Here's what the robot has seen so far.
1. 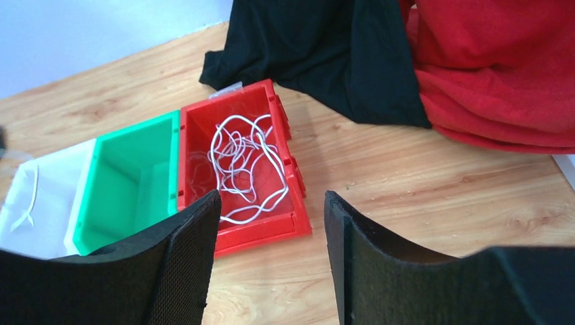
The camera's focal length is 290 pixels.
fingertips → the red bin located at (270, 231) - 15.3 cm.
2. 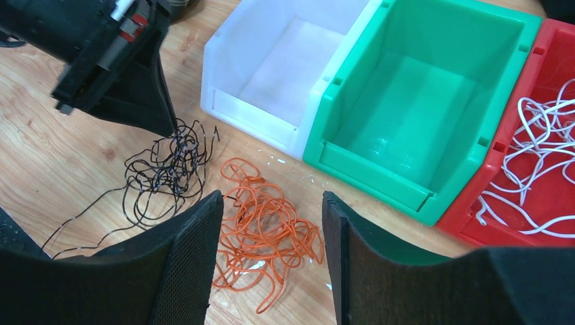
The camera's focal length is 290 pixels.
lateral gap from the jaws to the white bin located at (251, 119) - 2.6 cm left.
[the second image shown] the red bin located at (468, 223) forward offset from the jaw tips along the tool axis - 2.2 cm.
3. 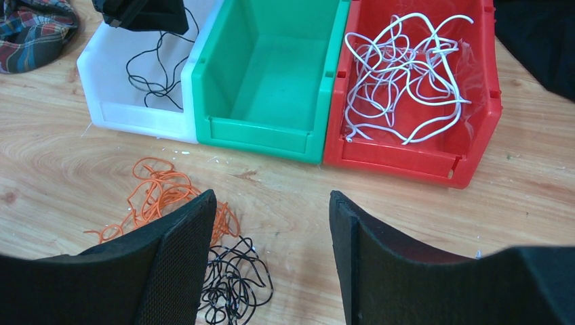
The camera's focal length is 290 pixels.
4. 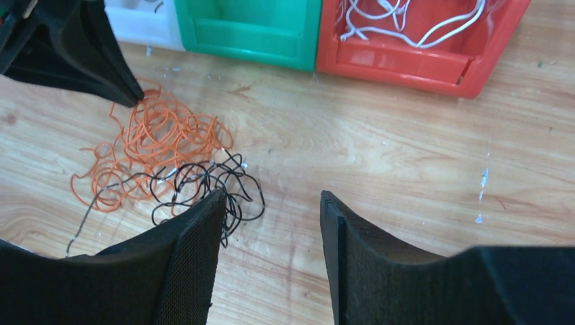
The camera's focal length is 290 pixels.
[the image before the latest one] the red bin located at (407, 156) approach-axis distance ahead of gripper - 7.6 cm.
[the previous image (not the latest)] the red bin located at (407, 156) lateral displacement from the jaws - 10.6 cm right.
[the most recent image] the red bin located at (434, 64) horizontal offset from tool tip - 11.0 cm right.
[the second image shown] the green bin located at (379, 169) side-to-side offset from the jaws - 8.2 cm right.
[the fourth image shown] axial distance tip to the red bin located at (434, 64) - 10.2 cm.
